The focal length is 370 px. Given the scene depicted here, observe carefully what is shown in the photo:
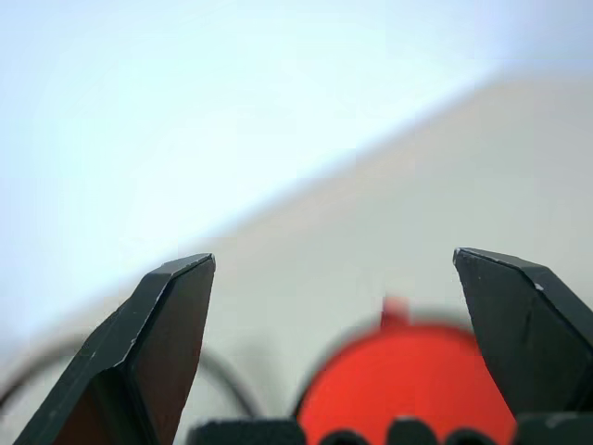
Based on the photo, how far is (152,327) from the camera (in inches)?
2.59

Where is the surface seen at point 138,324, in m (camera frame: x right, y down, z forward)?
(-0.027, 0.018, 0.065)

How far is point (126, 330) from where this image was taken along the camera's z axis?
0.210 ft

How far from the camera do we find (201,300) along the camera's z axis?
0.095 meters

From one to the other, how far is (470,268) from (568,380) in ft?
0.123

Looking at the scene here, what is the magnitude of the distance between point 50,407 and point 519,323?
0.284 feet

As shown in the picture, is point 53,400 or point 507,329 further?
point 507,329

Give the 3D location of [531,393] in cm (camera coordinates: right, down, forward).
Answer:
(4.8, 3.4, 7.2)

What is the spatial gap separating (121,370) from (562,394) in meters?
0.077

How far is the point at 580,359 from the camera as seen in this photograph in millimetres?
61

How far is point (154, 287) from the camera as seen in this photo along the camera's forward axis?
0.243 ft

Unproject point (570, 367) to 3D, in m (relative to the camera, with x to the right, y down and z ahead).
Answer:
(0.048, 0.025, 0.063)

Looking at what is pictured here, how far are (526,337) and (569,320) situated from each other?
0.012 metres

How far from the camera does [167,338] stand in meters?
0.071

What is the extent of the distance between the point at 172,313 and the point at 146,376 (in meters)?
0.013

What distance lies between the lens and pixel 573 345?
0.203ft

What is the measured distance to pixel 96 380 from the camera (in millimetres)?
57

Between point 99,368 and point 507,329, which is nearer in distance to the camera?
point 99,368

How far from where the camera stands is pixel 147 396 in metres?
0.064

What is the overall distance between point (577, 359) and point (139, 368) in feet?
0.244

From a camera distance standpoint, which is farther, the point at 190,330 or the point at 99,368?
the point at 190,330
